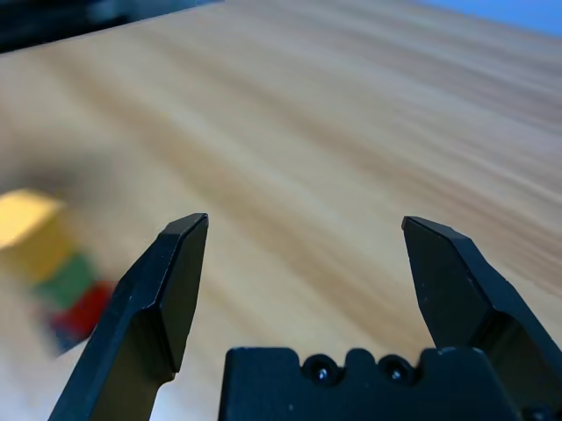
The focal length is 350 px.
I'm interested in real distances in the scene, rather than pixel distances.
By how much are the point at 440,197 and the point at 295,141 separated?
0.190 meters

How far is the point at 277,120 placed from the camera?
1.606 feet

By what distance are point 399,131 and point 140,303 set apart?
1.444 ft

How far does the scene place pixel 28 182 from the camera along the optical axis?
418 mm

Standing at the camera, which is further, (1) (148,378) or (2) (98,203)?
(2) (98,203)

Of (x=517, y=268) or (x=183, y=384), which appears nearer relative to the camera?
(x=183, y=384)

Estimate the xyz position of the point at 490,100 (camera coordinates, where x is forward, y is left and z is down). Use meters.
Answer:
(0.478, -0.299, -0.154)

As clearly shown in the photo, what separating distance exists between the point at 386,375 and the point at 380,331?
9.18 inches

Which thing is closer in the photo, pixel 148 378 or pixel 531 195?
pixel 148 378

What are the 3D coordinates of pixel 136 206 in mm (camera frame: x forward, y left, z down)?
(391, 158, -4)

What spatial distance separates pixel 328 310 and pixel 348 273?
44 mm

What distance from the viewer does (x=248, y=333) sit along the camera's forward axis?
10.90 inches

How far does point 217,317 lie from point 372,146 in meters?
0.285

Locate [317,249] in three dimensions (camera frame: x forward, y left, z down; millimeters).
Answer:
(341, -40, 38)

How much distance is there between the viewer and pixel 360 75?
1.780ft

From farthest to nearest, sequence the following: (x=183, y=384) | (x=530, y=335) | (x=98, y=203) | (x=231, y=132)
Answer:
(x=231, y=132)
(x=98, y=203)
(x=183, y=384)
(x=530, y=335)

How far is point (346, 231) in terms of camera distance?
0.356 metres

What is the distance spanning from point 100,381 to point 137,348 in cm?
1.4

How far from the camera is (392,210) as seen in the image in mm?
373

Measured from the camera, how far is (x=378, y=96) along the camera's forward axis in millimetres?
500

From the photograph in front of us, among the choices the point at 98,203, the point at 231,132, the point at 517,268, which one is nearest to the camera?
the point at 517,268

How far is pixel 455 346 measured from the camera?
3.63 inches

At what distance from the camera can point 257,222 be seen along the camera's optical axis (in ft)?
1.217
